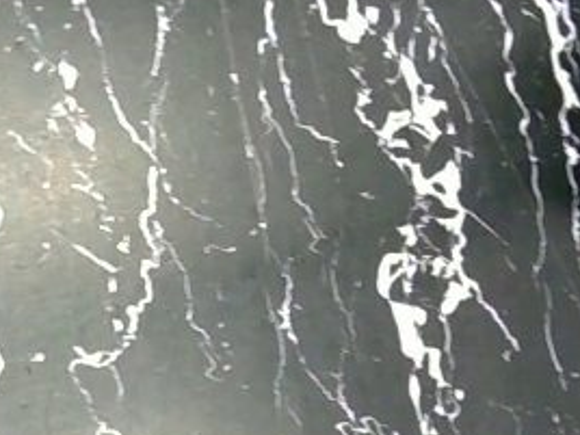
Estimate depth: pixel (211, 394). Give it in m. 0.358
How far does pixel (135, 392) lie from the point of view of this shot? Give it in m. 0.341
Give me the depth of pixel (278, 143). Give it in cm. 38.9
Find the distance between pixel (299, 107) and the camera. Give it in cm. 39.7
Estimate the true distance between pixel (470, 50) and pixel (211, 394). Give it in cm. 21.0
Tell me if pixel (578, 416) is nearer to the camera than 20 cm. Nope
